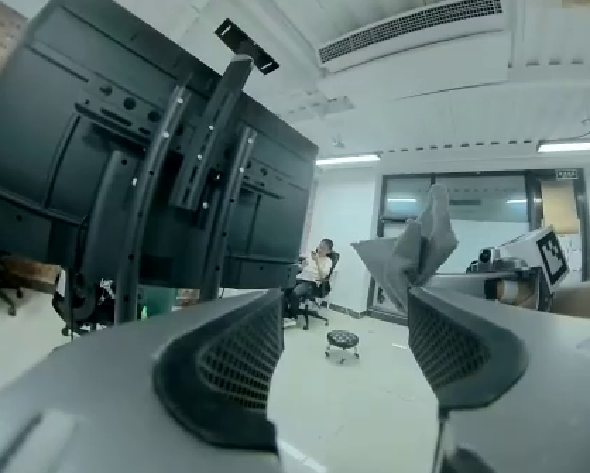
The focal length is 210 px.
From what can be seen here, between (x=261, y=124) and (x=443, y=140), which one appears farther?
(x=443, y=140)

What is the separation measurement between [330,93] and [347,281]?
121.92 inches

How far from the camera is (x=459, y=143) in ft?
7.976

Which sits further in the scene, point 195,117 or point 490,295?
point 195,117

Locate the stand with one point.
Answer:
[143, 220]

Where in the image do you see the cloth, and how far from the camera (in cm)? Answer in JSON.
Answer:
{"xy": [415, 247], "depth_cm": 15.9}

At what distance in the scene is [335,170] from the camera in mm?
4429

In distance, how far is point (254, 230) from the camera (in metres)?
0.813

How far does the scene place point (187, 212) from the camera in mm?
606

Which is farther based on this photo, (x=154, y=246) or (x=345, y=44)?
(x=345, y=44)

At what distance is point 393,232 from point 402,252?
12.777 feet

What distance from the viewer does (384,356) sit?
228.1 centimetres

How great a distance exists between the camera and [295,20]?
1240 mm

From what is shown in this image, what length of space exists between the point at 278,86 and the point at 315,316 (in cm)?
322.5

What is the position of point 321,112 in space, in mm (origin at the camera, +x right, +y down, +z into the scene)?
(292, -1625, 2483)

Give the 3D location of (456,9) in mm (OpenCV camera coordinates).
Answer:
(889, -1310, 555)

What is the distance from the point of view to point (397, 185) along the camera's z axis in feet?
12.136

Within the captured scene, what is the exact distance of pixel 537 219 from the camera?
196.5 cm

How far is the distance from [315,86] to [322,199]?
111.51 inches
